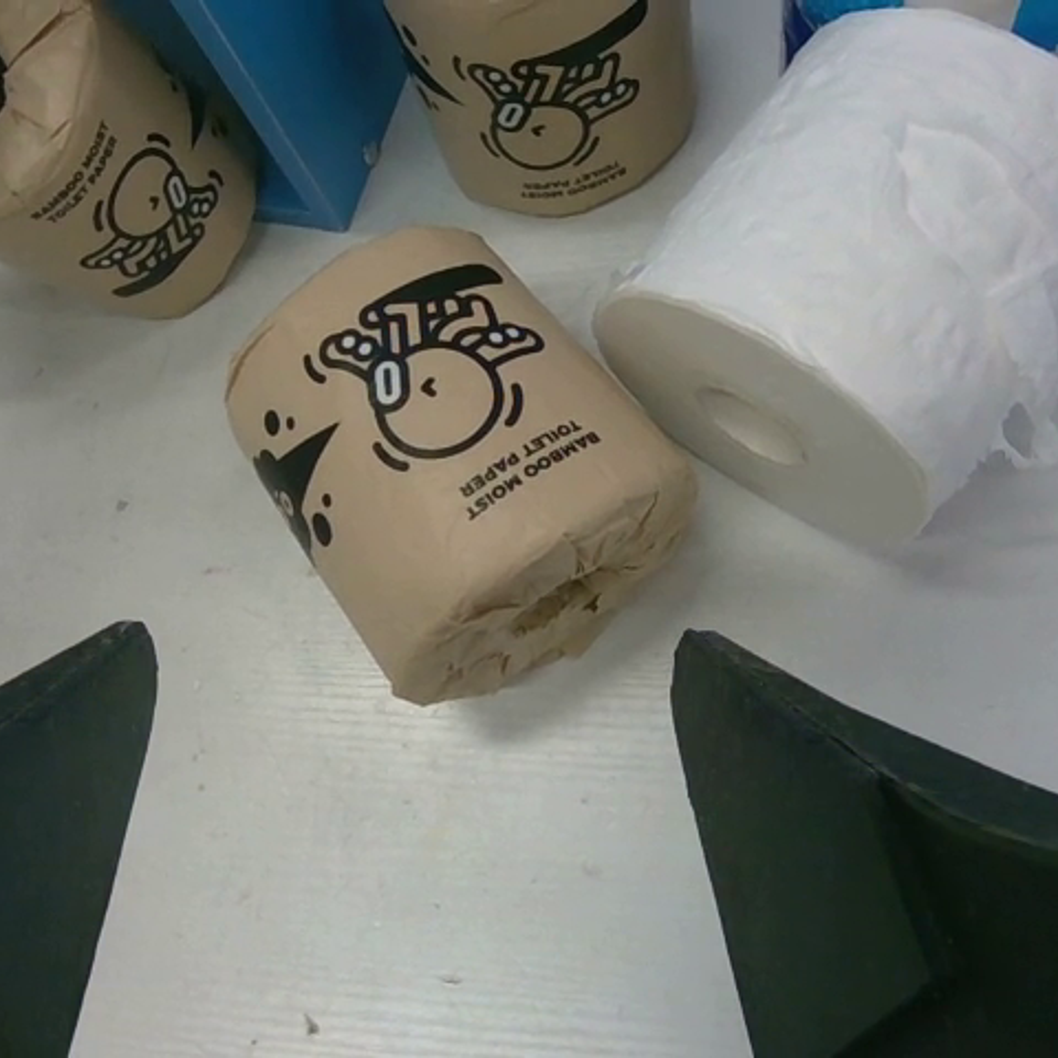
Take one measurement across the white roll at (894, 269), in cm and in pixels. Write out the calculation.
True size ≈ 10.5 cm
Opposite edges: (733, 141), (1056, 398)
Size in pixels = √((1056 - 733)² + (398 - 141)²) = 413 px
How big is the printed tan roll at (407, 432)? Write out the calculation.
True size ≈ 14.3 cm
Opposite edges: (285, 302), (596, 633)
Size in pixels = √((596 - 285)² + (633 - 302)²) = 454 px
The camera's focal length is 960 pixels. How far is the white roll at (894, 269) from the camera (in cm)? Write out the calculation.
Depth = focal length · true size / size in pixels = 960 · 10.5 / 413 = 24.4 cm
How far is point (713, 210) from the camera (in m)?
0.249
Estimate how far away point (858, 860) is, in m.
0.086
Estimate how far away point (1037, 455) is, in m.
0.251
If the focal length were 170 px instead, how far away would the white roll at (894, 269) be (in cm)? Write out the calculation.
Depth = focal length · true size / size in pixels = 170 · 10.5 / 413 = 4.3 cm
